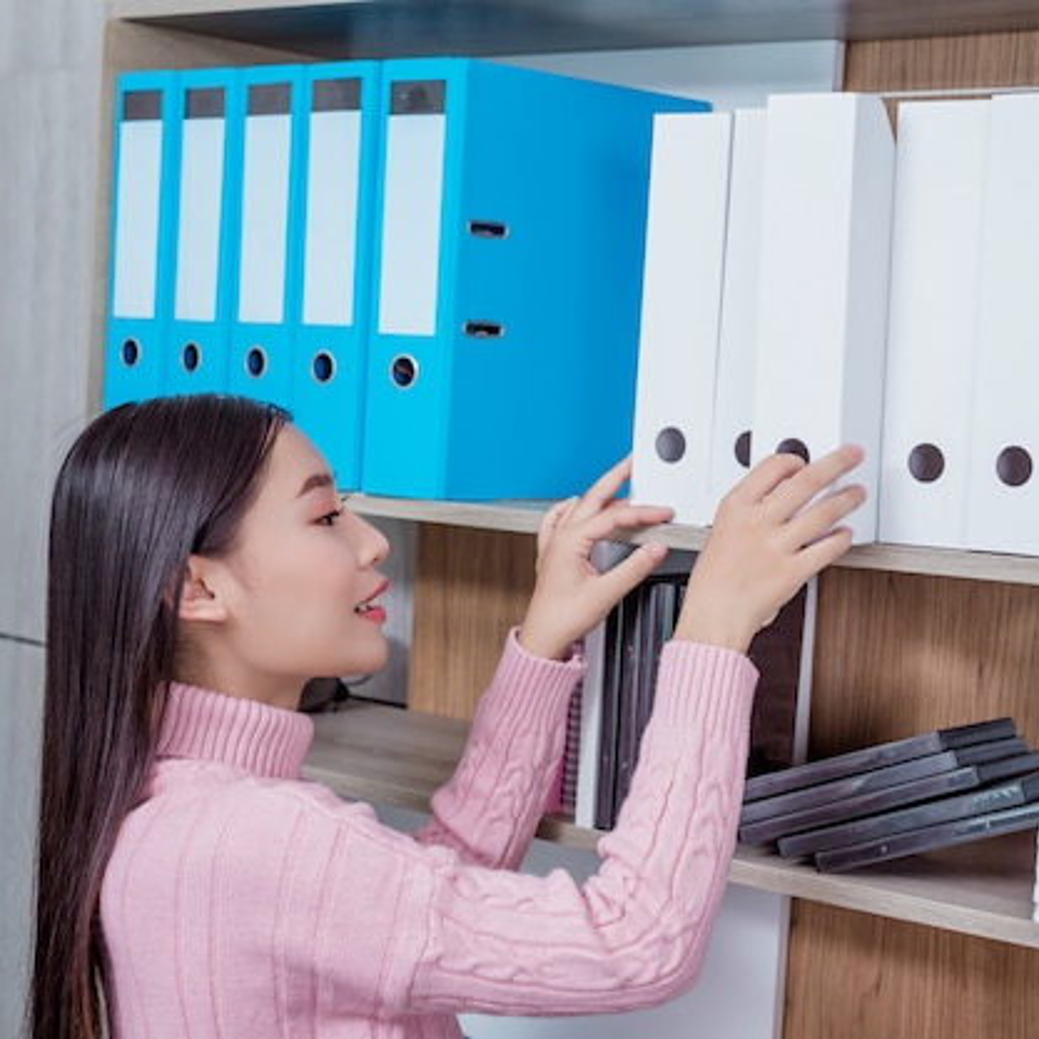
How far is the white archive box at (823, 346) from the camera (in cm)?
138.8
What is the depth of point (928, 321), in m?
1.40
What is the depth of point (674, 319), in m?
1.50
